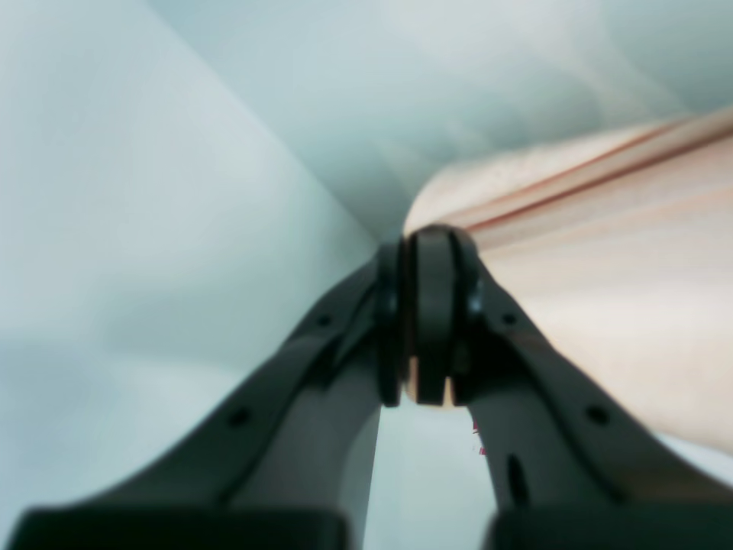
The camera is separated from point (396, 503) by 0.513 m.
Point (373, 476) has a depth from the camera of 0.549 m.
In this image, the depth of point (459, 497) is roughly 0.471 m.
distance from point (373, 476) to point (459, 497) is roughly 0.125 m
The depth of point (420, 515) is 0.488 m.
